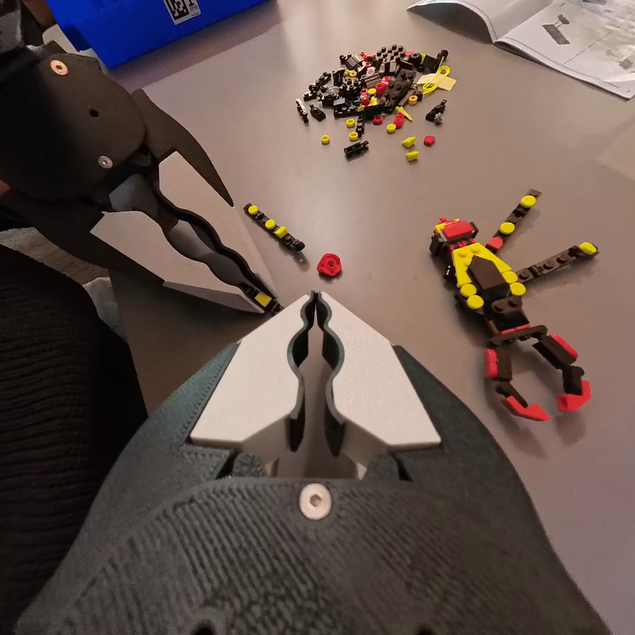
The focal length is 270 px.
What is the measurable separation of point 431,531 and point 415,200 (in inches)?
8.55

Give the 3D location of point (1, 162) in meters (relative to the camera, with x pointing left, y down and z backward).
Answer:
(0.139, -0.068, -0.117)

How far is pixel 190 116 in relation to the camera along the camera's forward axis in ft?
1.00

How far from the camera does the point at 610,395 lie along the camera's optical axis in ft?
0.46

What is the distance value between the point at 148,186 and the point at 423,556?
0.21 meters

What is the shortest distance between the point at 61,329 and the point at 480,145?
0.34 m

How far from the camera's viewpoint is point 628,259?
166 millimetres

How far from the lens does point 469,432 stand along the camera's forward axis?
6.6 centimetres

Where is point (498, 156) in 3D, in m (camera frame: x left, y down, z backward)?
(-0.145, -0.129, -0.213)

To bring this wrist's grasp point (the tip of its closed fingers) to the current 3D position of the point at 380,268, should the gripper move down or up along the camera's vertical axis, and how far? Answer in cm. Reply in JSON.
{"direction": "up", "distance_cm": 2.1}

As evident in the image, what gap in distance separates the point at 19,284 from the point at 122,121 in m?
0.14

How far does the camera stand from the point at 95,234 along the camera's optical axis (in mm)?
137

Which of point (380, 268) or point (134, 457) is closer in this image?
point (134, 457)

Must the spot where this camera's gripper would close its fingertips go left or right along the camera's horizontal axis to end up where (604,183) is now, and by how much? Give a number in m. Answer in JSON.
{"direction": "right", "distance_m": 0.204}

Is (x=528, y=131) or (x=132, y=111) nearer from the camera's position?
(x=132, y=111)

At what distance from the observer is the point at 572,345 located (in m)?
0.15

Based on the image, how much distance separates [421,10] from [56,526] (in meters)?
0.56

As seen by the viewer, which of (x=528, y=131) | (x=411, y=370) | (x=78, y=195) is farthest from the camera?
(x=528, y=131)

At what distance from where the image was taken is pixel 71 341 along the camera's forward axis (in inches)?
6.94

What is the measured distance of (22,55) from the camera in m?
0.12

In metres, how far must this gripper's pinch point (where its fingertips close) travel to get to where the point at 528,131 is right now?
0.23

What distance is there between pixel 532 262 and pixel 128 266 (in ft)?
0.81

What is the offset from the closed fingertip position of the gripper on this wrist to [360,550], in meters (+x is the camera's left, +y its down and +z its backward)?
(-0.007, 0.053, 0.109)

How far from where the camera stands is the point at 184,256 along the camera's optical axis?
0.510ft

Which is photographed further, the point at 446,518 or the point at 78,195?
the point at 78,195

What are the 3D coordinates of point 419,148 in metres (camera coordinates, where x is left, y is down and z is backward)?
(-0.088, -0.147, -0.231)

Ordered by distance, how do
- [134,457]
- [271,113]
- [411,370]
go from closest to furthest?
[134,457] → [411,370] → [271,113]
